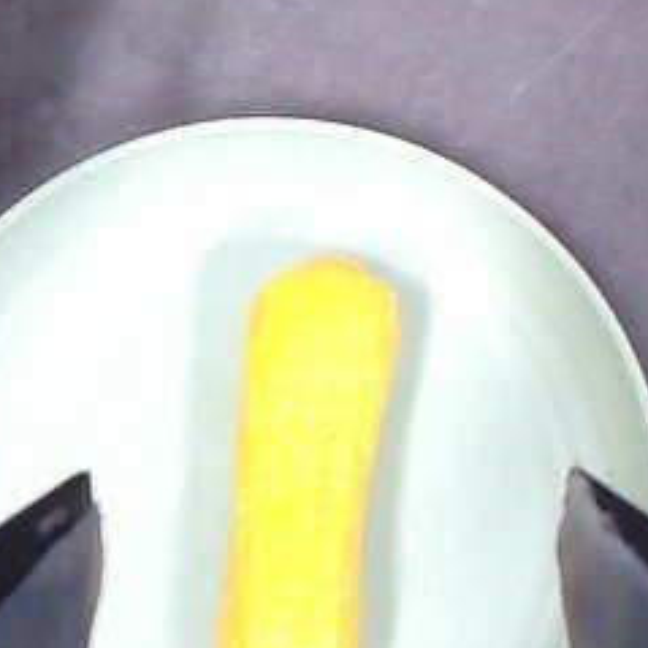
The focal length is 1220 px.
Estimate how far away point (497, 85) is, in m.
0.369
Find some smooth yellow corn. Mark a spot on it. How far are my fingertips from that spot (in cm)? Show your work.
Where the fingertips would meet: pixel (335, 503), depth ~ 13.4 cm
Smooth yellow corn: pixel (324, 326), depth ~ 30.1 cm
Ahead = object depth - fingertip depth = 30.1 - 13.4 = 16.7 cm
Right of the fingertips ~ -0.3 cm
Down from the fingertips ~ -1.1 cm
Total distance = sqrt(ahead**2 + right**2 + down**2) = sqrt(16.7**2 + (-0.3)**2 + (-1.1)**2) = 16.7 cm
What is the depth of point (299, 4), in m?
0.376
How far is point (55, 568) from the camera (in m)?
0.109
